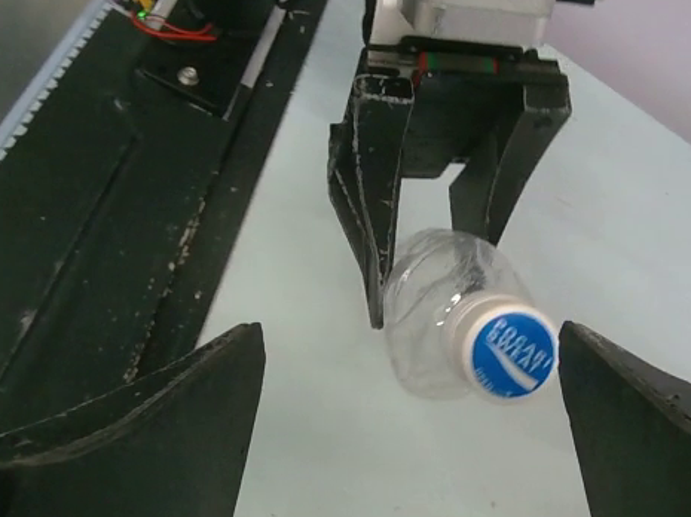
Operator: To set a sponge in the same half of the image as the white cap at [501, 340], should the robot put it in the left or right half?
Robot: Right
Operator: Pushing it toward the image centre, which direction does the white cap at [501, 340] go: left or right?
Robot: Left
